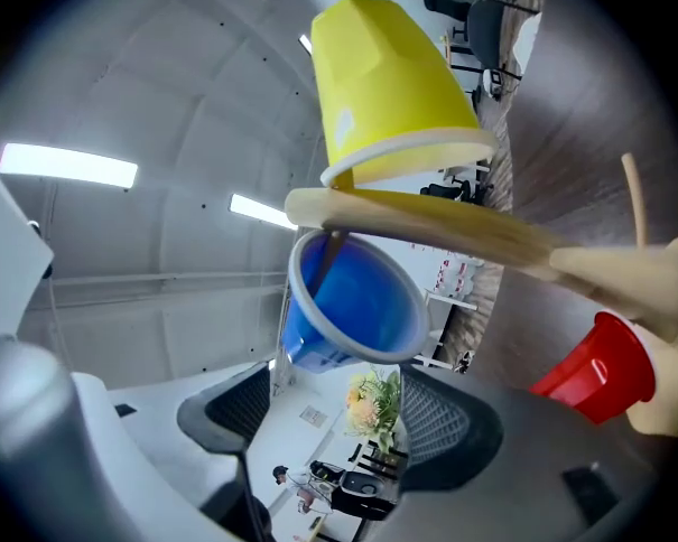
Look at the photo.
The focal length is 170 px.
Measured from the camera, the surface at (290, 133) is 2743 mm away.
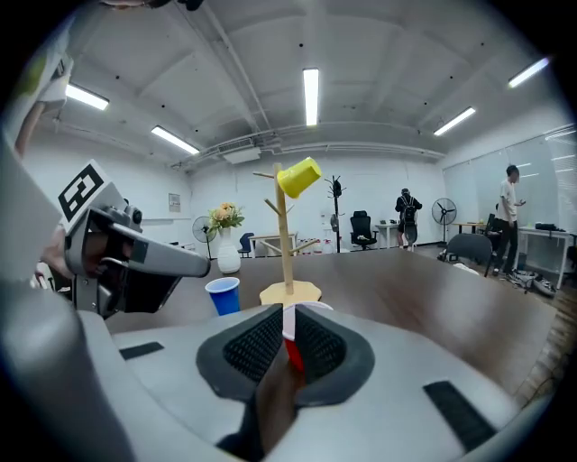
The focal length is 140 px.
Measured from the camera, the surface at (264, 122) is 2648 mm away.
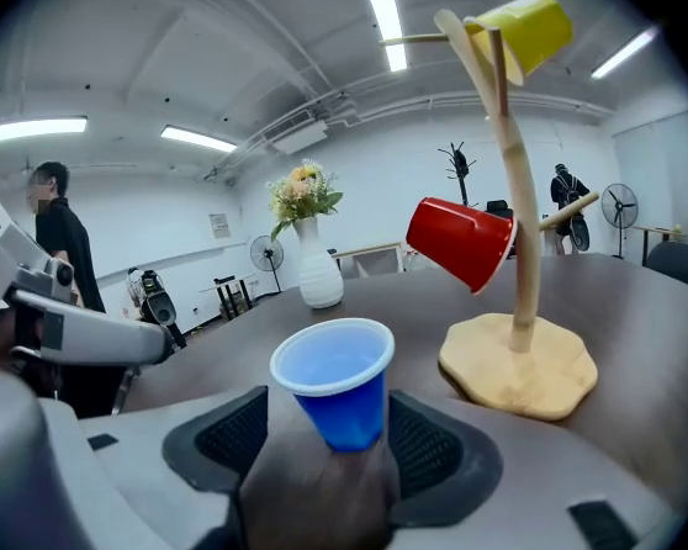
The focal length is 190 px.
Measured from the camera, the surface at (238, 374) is 205 mm away.
